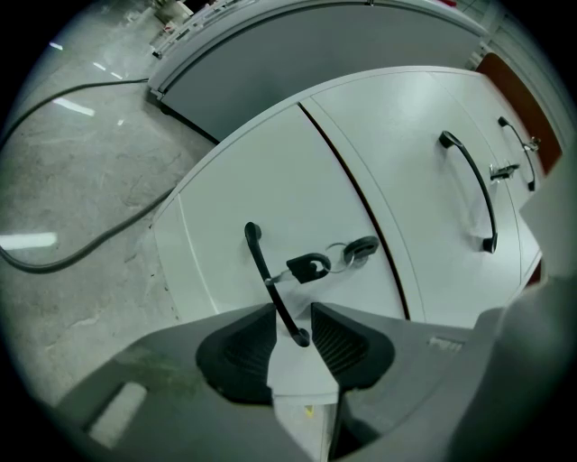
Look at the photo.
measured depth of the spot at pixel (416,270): 8 cm
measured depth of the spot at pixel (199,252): 12 cm
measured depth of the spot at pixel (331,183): 9 cm
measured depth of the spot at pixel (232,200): 11 cm
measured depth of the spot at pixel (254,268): 11 cm
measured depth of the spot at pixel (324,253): 9 cm
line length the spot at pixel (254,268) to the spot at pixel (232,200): 6 cm
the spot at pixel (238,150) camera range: 11 cm
